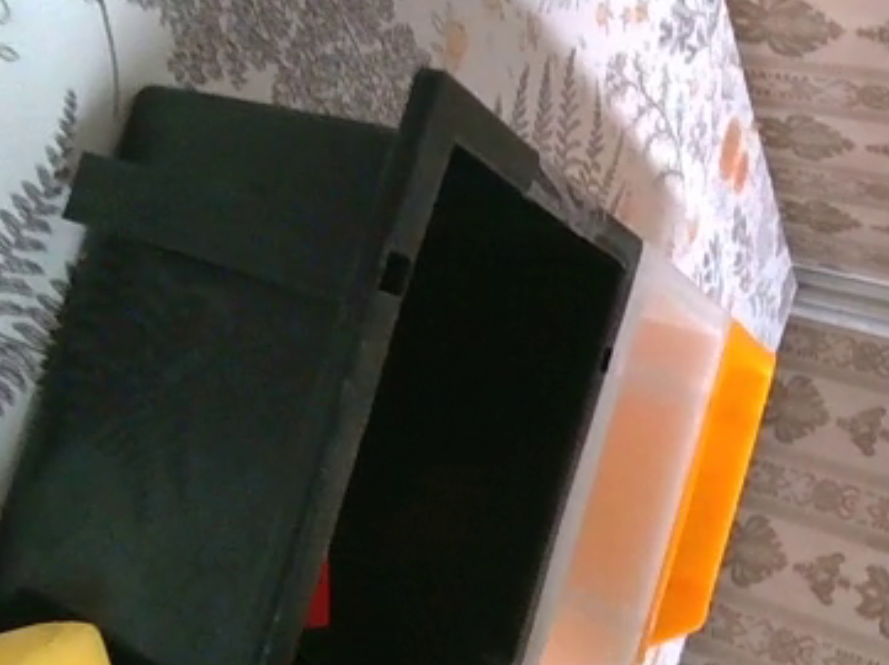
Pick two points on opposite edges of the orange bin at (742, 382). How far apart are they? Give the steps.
Real span: about 15.5 cm
Opposite edges: (671, 638), (754, 342)
Apparent span = sqrt((754 - 671)^2 + (638 - 342)^2) = 307 px
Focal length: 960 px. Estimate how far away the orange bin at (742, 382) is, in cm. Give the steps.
Depth = focal length * real span / apparent span = 960 * 15.5 / 307 = 48.5 cm
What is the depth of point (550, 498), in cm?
26.3
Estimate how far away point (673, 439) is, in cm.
37.6
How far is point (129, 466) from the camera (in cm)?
18.5
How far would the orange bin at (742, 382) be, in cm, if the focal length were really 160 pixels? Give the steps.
Depth = focal length * real span / apparent span = 160 * 15.5 / 307 = 8.1 cm
